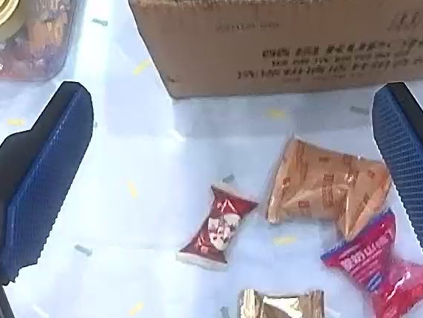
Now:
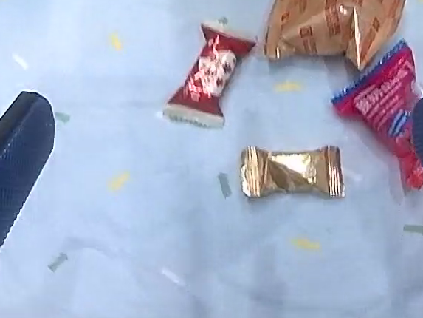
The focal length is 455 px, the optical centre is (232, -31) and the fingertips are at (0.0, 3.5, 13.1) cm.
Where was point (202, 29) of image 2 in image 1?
[212, 189]
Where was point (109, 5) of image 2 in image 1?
[126, 153]
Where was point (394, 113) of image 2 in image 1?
[372, 274]
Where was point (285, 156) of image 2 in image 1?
[278, 299]
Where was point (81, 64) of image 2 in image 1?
[102, 207]
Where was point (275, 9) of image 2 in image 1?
[278, 173]
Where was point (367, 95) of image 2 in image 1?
[351, 254]
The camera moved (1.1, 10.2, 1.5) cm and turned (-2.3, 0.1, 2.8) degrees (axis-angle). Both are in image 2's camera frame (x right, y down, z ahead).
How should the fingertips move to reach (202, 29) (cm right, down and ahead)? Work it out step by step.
In image 1: (212, 189)
Lens distortion: too large to triangulate
Depth by eye ≈ 27.7 cm
Right of the camera = (x - centre x) × depth / focal length = (202 - 232) × 27.7 / 455 = -1.8 cm
Down from the camera = (y - centre y) × depth / focal length = (29 - (-31)) × 27.7 / 455 = 3.7 cm
From the fingertips = (right, down, depth) - fingertips = (-1.8, 3.7, 27.7) - (0.0, 3.5, 13.1) = (-1.8, 0.2, 14.6) cm
If I closed now, would that point be between the fingertips? no
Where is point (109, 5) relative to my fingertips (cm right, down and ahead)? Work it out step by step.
In image 1: (126, 153)
Lens distortion: too large to triangulate
Depth by eye ≈ 30.2 cm
Right of the camera ≈ -8.4 cm
Down from the camera ≈ 2.5 cm
From the fingertips = (right, down, depth) - fingertips = (-8.4, 2.5, 30.2) - (0.0, 3.5, 13.1) = (-8.4, -1.0, 17.1) cm
If I closed now, would that point be between the fingertips? no
